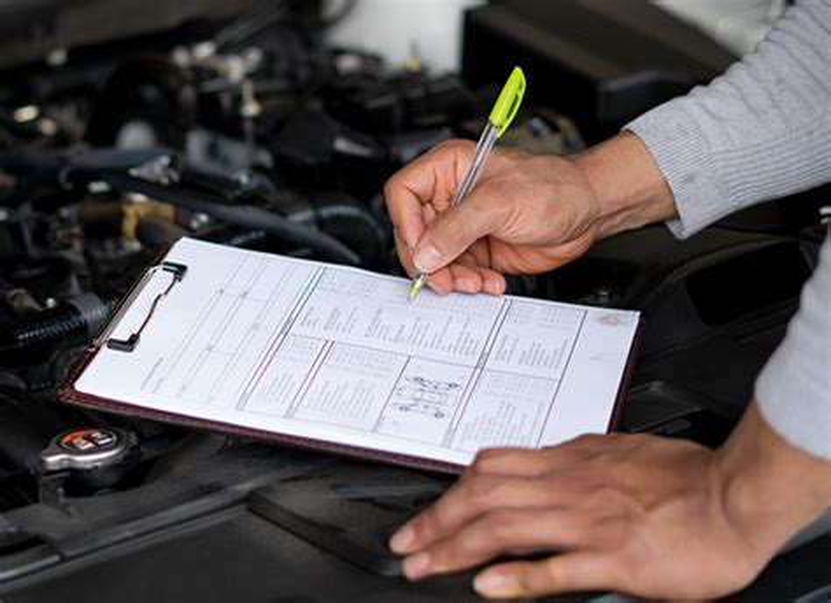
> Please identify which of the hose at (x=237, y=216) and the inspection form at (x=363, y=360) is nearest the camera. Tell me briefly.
That's the inspection form.
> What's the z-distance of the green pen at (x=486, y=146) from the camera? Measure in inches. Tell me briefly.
49.6 inches from the camera.
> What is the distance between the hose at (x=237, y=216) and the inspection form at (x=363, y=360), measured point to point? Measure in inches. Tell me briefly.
About 9.3 inches apart.
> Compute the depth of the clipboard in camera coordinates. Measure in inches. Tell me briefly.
Approximately 43.9 inches.
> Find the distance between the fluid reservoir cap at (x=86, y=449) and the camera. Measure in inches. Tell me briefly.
Roughly 44.3 inches.
